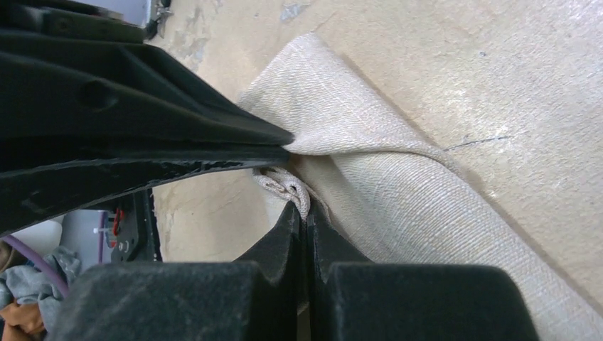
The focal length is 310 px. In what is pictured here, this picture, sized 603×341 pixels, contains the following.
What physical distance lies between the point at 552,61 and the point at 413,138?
48 mm

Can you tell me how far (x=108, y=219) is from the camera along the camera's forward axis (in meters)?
0.435

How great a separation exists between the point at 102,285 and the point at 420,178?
0.095 meters

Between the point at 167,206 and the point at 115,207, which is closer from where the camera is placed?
the point at 167,206

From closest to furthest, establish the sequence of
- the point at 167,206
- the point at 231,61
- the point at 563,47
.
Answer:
the point at 563,47
the point at 231,61
the point at 167,206

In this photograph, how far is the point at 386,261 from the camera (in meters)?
0.126

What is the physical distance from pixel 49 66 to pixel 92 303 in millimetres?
76

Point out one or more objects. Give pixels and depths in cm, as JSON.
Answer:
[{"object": "napkin", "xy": [404, 192], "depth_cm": 10.7}]

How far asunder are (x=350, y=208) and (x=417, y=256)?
0.129 ft

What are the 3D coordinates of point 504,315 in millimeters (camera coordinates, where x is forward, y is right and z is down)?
(31, 20, 14)

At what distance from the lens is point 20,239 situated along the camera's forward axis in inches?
21.50

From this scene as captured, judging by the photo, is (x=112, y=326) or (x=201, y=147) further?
(x=201, y=147)

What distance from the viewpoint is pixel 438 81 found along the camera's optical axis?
0.408 feet

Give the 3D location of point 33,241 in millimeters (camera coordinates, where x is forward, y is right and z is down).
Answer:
(565, -507, 121)

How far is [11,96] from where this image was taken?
74 mm

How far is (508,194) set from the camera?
0.102 meters

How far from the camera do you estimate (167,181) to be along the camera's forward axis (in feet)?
0.380

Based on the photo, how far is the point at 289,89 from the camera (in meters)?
0.145
